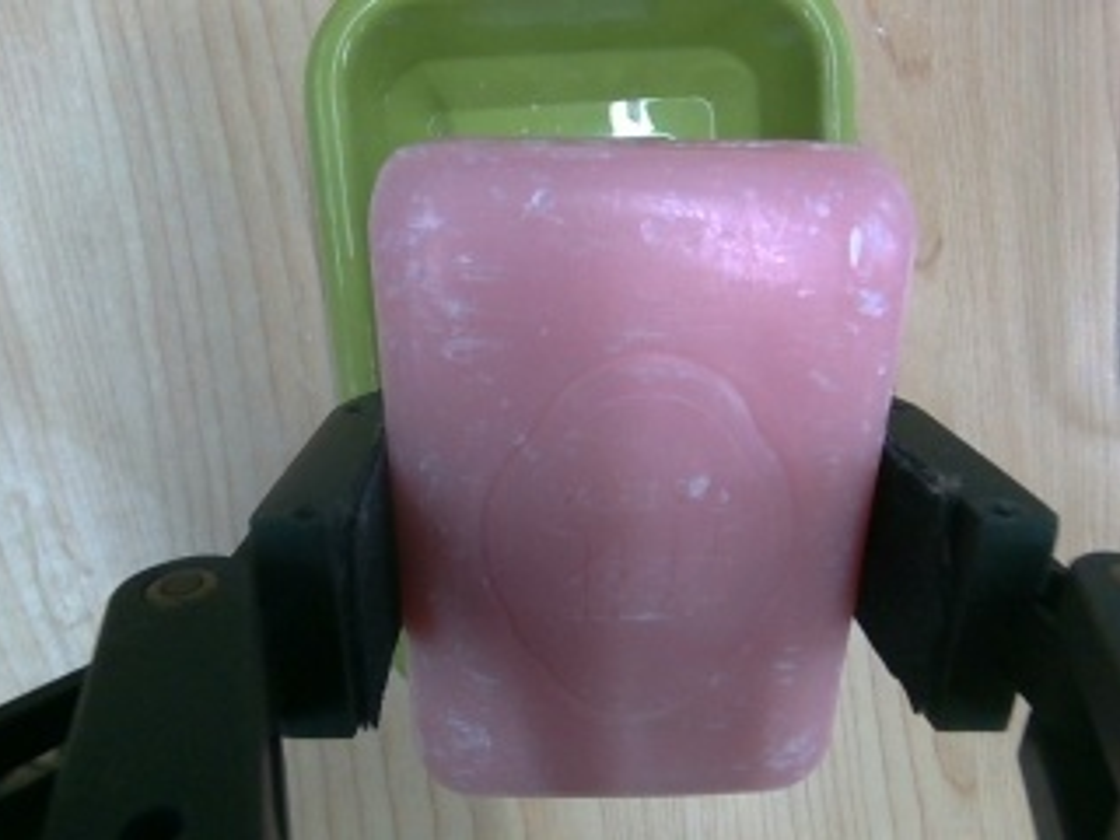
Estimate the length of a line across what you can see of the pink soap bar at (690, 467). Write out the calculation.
Real span ≈ 4.5 cm
Endpoints: (393, 467), (873, 467)
Span in pixels = 873 - 393 = 480 px
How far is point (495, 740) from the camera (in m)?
0.079
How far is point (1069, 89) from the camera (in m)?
0.169
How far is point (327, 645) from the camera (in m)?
0.065
